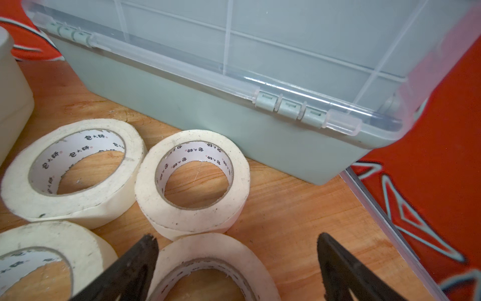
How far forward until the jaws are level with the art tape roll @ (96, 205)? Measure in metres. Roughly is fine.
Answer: Roughly 0.05 m ahead of the tips.
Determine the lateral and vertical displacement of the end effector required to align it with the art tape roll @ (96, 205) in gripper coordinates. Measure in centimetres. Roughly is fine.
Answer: Move the gripper 12 cm to the left and 2 cm down.
